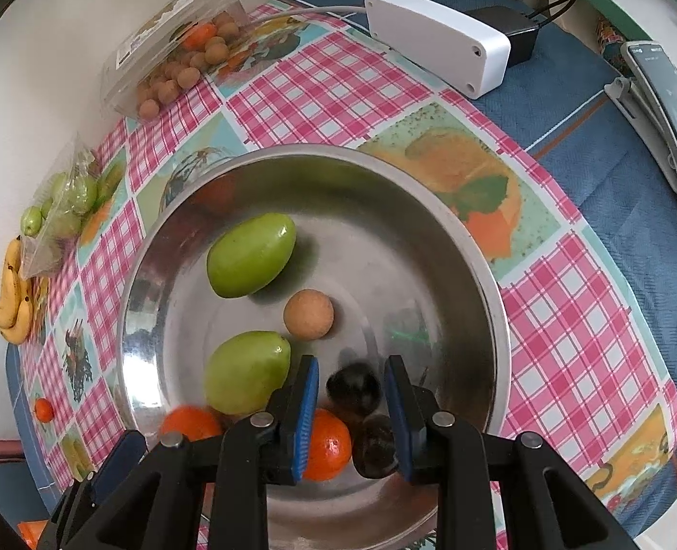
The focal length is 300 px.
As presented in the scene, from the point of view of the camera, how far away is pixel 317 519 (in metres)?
0.12

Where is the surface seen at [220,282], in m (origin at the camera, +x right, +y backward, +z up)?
(-0.061, -0.144, -0.004)

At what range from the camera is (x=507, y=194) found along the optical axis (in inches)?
5.49

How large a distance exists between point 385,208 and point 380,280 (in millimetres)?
36

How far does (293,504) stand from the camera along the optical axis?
134 mm

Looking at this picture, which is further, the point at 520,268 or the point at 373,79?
the point at 373,79

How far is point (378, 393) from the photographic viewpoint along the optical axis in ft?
0.40

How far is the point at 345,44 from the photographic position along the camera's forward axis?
19.1 centimetres

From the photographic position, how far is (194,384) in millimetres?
169

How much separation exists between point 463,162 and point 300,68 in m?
0.15

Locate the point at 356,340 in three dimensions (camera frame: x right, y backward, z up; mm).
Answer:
(9, -148, -33)

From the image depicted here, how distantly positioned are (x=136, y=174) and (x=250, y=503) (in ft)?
0.97

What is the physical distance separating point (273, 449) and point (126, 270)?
22.6 centimetres

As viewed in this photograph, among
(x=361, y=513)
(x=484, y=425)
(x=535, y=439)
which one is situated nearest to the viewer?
(x=535, y=439)

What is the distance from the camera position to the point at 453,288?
12.2 centimetres

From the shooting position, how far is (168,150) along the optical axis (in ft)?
0.72

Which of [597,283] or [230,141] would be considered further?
[230,141]
